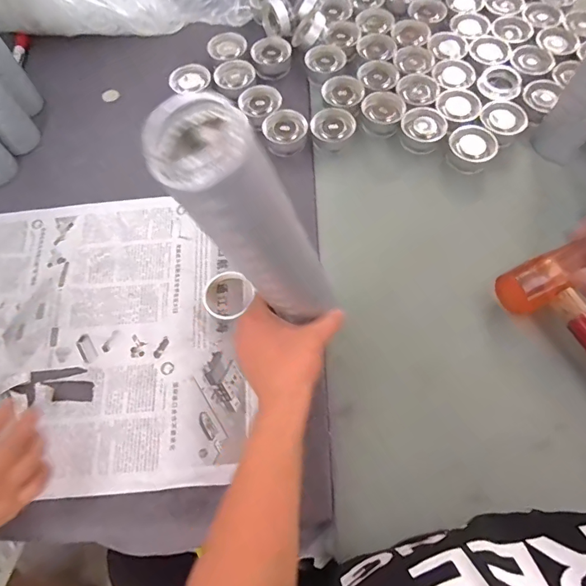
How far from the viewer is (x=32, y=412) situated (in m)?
0.468

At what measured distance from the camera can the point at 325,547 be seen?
44.4 centimetres

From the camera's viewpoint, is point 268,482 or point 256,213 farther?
point 268,482

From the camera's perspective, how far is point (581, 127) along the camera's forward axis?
573 millimetres

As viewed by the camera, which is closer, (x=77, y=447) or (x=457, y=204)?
(x=77, y=447)

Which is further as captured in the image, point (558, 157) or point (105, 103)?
point (105, 103)

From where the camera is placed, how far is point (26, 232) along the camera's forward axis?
1.914 ft

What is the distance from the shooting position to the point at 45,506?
1.440 feet

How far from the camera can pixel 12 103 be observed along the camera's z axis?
1.966 feet

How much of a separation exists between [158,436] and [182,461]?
0.131 feet

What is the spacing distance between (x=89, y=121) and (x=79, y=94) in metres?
0.060

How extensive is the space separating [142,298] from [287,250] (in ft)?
0.910

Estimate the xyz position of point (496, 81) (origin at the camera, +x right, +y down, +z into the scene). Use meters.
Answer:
(0.318, -0.331, 0.661)

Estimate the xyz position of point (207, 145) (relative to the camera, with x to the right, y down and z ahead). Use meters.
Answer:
(-0.049, -0.085, 0.243)

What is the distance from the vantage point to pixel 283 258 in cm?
34.5

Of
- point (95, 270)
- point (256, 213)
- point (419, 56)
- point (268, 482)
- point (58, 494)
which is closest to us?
point (256, 213)

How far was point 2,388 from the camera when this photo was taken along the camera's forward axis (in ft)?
1.597

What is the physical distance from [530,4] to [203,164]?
0.755 m

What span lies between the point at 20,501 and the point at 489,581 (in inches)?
15.03

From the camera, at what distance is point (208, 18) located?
0.713 meters

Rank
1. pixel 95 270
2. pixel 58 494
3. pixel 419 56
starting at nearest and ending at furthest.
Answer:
pixel 58 494 < pixel 95 270 < pixel 419 56

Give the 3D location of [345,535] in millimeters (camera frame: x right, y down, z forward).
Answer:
(55, 254, 443)

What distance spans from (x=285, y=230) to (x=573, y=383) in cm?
40.3
